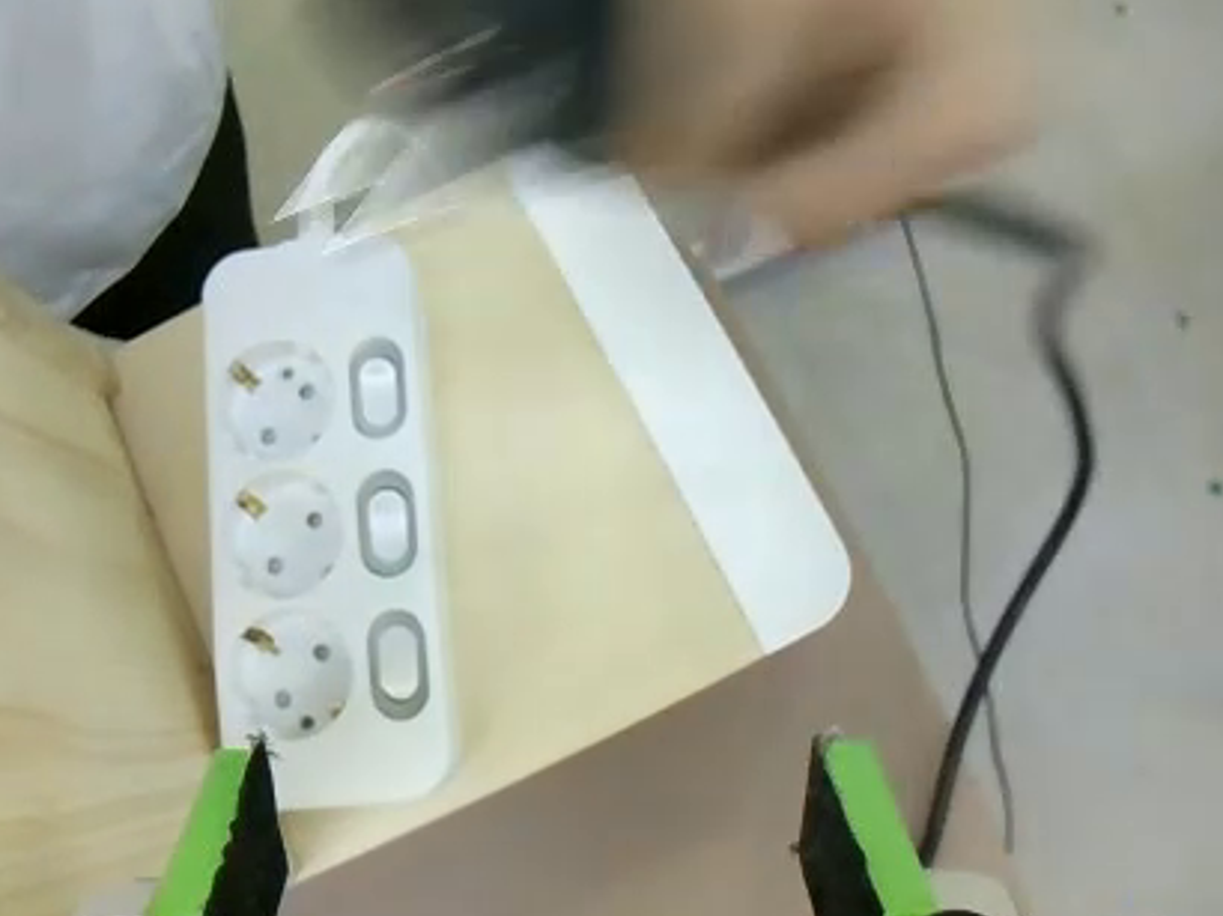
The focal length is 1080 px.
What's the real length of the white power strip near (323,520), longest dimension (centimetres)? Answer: approx. 17.3 cm
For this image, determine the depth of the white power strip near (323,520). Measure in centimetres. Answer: approx. 32.2 cm
